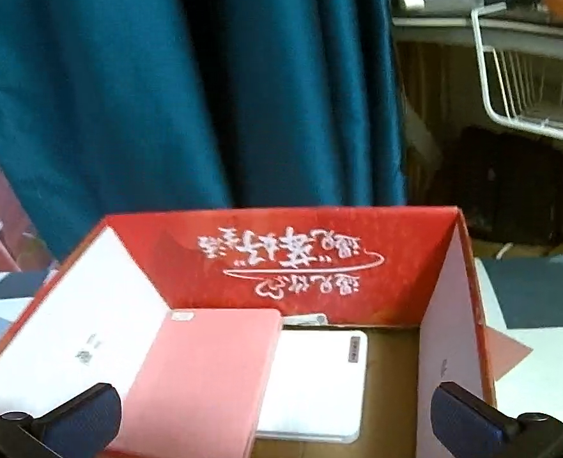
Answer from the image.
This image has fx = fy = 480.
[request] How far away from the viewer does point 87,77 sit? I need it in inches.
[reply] 16.0 inches.
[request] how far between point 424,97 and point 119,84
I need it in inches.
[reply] 24.5 inches.
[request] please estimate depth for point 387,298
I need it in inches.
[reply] 15.2 inches.
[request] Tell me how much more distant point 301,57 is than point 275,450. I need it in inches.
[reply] 3.9 inches.
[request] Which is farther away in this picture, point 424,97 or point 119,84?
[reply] Point 424,97.
